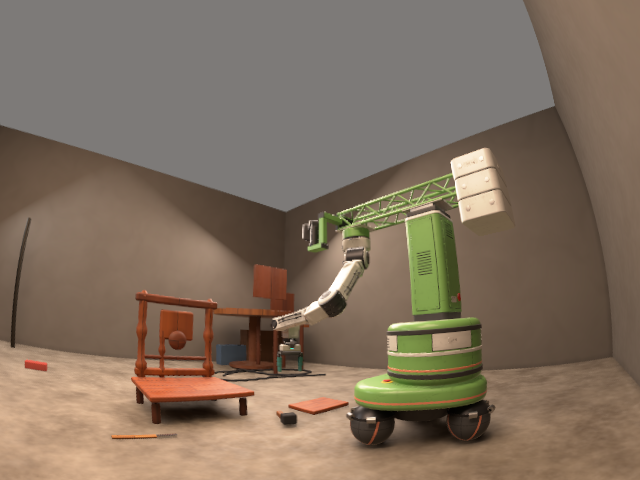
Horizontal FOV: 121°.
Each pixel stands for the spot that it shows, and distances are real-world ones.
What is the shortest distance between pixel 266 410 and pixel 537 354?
223.5cm

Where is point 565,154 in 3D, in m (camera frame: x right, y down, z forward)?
(2.295, -0.799, 2.086)

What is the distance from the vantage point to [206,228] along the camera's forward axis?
394.3 centimetres

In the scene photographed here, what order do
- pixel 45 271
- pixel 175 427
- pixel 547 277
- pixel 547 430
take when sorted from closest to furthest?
pixel 547 430 → pixel 175 427 → pixel 547 277 → pixel 45 271

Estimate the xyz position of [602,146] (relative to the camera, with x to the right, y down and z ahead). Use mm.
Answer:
(1536, -508, 1071)

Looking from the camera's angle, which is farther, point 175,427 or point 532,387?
point 532,387

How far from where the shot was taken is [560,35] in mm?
953

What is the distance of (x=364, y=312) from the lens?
11.405ft

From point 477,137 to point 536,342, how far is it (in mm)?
2143

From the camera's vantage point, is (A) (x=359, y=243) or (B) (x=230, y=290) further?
(B) (x=230, y=290)

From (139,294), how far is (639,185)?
2461 millimetres

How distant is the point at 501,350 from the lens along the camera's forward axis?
225.5cm

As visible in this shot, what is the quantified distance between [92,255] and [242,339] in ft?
7.042

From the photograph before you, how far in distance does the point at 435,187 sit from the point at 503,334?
1697mm

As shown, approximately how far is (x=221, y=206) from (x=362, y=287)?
2.284m

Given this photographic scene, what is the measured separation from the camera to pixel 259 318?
3.287 metres

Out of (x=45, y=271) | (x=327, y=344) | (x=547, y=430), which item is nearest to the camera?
(x=547, y=430)

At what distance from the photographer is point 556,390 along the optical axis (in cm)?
121.3

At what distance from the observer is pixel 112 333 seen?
2.752 metres

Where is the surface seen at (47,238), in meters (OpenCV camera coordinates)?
(-3.030, -0.017, 2.391)

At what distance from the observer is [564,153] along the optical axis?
2.094 meters

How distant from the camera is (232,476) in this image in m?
0.697

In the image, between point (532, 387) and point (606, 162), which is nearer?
point (606, 162)
